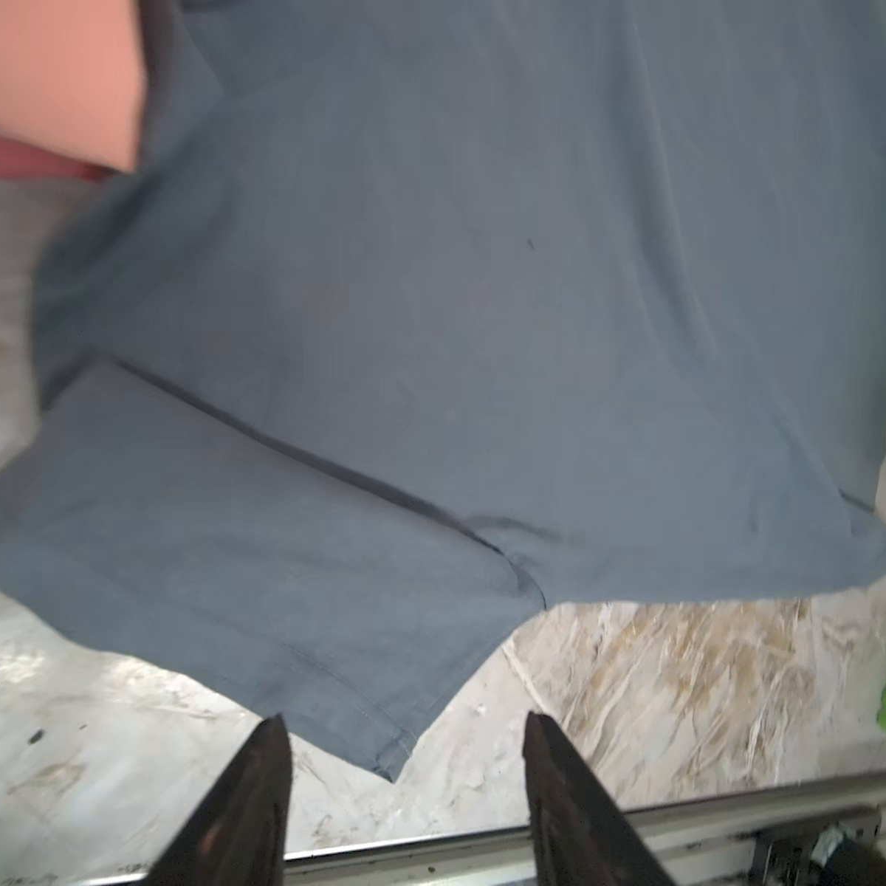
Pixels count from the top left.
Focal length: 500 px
remaining fingertip advance to the cloth at (466, 334)?
A. 9 cm
B. 18 cm
C. 35 cm
D. 5 cm
=> B
Is it a move to the right to line the TCP up with the cloth at (466, 334)?
A. No
B. Yes
=> B
Which way in the onboard image, up or down, gets the tool pointing at the cloth at (466, 334)?
A. down
B. up
=> B
